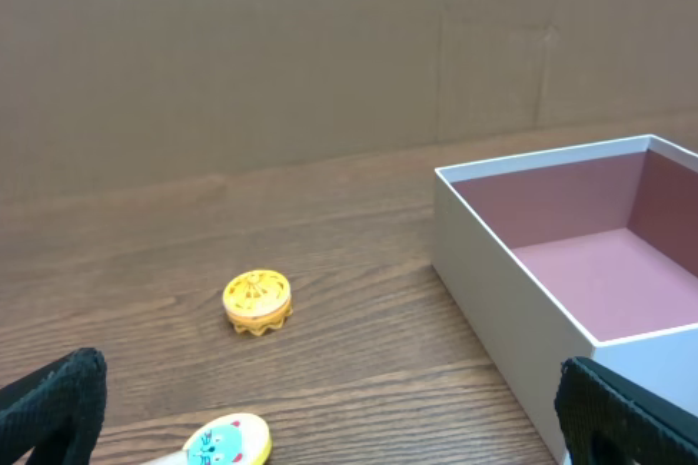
<question>What is the projected distance from the fingertips to the yellow round toy located at column 258, row 294 along the approach direction? Use metres.</question>
<answer>0.214 m.</answer>
<question>Relative to where the hand is now, is the yellow round toy located at column 258, row 294 left or right?</question>
<answer>Left.</answer>
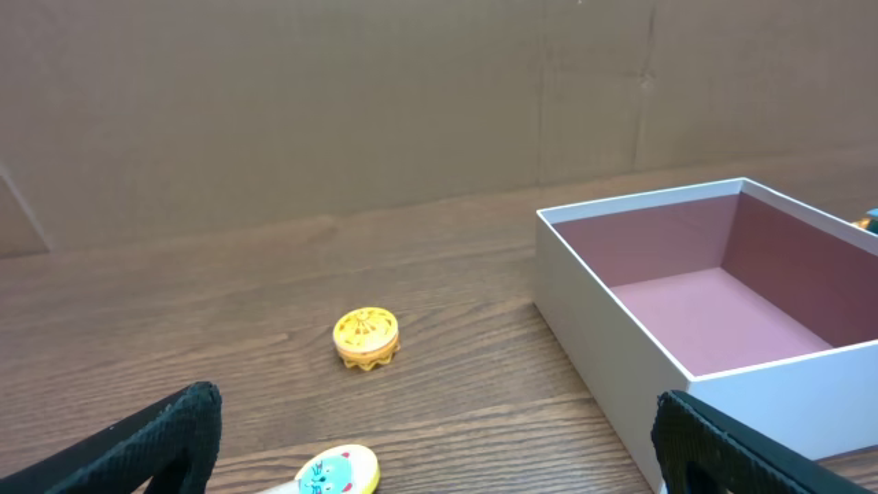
<question>What is the projected distance from the fingertips to the yellow round toy located at column 366, row 330 along the approach direction? Use metres.</question>
<answer>0.214 m.</answer>
<question>Relative to where the hand is now, is the yellow round toy located at column 366, row 330 left or right?</question>
<answer>Left.</answer>
